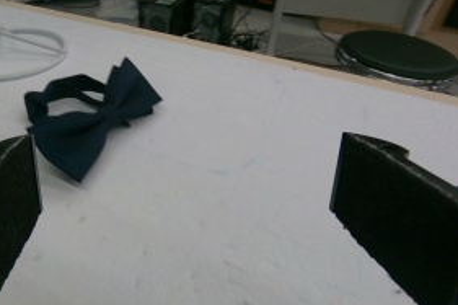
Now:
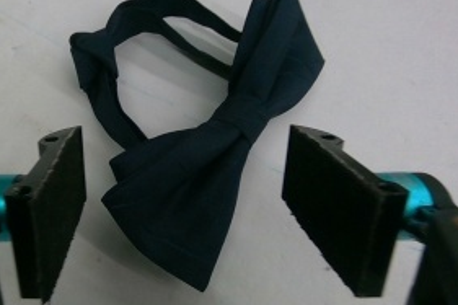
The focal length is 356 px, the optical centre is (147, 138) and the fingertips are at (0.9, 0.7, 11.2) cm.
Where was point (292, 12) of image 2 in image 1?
[131, 70]
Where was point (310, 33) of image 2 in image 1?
[149, 84]
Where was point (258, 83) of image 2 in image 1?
[113, 98]
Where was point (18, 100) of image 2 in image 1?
out of view
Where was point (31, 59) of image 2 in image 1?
[4, 113]
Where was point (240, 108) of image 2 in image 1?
[105, 109]
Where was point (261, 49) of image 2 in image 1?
[114, 85]
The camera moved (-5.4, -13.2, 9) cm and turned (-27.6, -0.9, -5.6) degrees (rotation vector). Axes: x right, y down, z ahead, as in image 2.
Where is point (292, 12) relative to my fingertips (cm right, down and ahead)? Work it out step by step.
Same point in image 1: (131, 70)
Lens distortion: small
Corrected for the turn = (131, 70) rotated by (27.6, 0.9, 5.6) degrees = (152, -145)
Disparity in y = -145 - 12 = -157 px
Pixels from centre = -145 - 138 = -283 px
Depth = (focal length * move down - pixels from centre * move ahead) / disparity = (356 * (-13.2) - (-283) * 9) / (-157) = (-4699.2 - (-2547)) / (-157) = -2152.2 / (-157) = 13.7 cm
Right of the camera = (x - centre x) * depth / focal length = (292 - 147) * 13.7 / 356 = 5.6 cm
Down from the camera = (y - centre y) * depth / focal length = (12 - 138) * 13.7 / 356 = -4.8 cm
From the fingertips = (right, down, depth) - fingertips = (5.6, -4.8, 13.7) - (0.9, 0.7, 11.2) = (4.7, -5.5, 2.5) cm
Would the fingertips close on that exact spot? no
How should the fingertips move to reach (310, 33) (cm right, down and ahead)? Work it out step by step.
Same point in image 1: (149, 84)
Lens distortion: small
Corrected for the turn = (149, 84) rotated by (27.6, 0.9, 5.6) degrees = (172, -122)
Disparity in y = -122 - 33 = -155 px
Pixels from centre = -122 - 138 = -260 px
Depth = (focal length * move down - pixels from centre * move ahead) / disparity = (356 * (-13.2) - (-260) * 9) / (-155) = (-4699.2 - (-2340)) / (-155) = -2359.2 / (-155) = 15.2 cm
Right of the camera = (x - centre x) * depth / focal length = (310 - 147) * 15.2 / 356 = 7.0 cm
Down from the camera = (y - centre y) * depth / focal length = (33 - 138) * 15.2 / 356 = -4.5 cm
From the fingertips = (right, down, depth) - fingertips = (7.0, -4.5, 15.2) - (0.9, 0.7, 11.2) = (6.1, -5.2, 4.0) cm
Would the fingertips close on that exact spot? no
